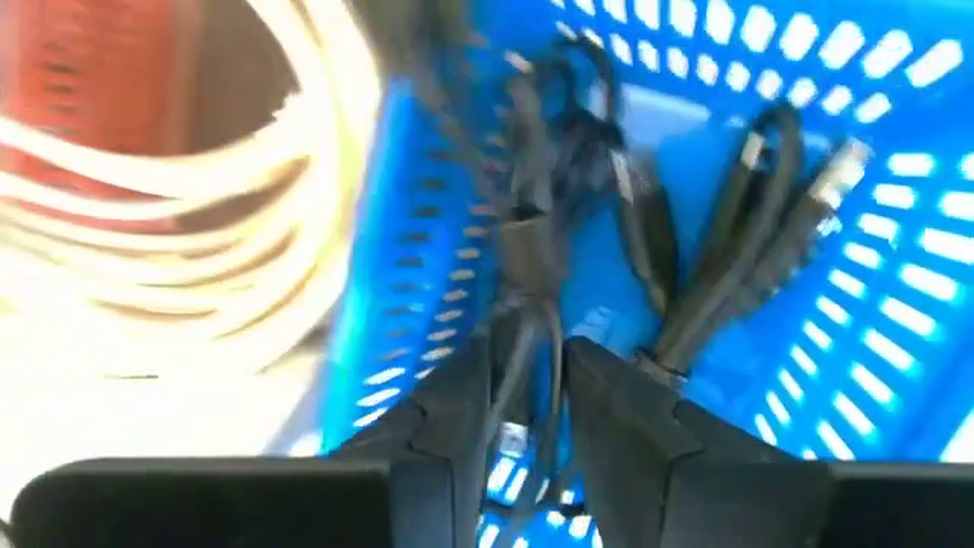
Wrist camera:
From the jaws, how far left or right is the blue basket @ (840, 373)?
Right: 68 mm.
